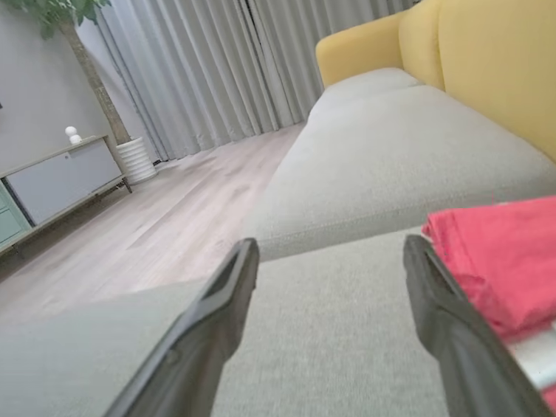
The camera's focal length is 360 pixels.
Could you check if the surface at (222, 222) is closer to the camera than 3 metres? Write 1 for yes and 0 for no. 1
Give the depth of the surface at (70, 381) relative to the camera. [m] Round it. 0.3 metres
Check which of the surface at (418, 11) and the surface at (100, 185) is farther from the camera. the surface at (100, 185)
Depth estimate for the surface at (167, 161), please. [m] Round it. 4.2 metres
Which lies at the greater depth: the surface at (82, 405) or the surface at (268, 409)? the surface at (82, 405)
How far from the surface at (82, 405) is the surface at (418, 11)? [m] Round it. 2.0 metres
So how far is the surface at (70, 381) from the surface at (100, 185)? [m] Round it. 2.8 metres
